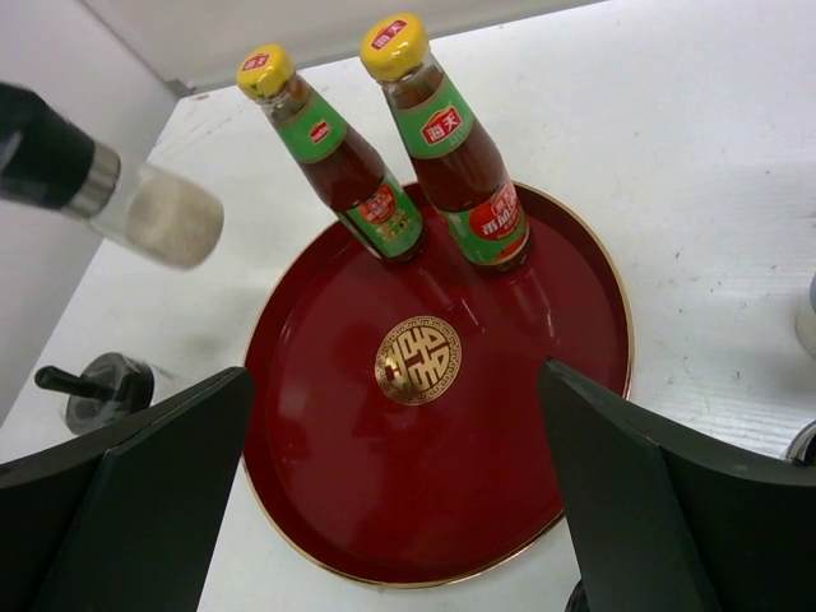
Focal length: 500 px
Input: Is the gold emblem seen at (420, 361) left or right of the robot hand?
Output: right
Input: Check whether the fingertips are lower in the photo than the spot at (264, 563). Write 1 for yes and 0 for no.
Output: 0
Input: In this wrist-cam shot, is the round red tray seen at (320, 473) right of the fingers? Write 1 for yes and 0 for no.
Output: 0
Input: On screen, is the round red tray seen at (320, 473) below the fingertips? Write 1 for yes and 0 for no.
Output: 1
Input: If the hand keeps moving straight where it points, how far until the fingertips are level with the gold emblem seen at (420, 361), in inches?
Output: 5.1 in
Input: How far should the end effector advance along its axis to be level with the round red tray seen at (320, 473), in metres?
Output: 0.065 m
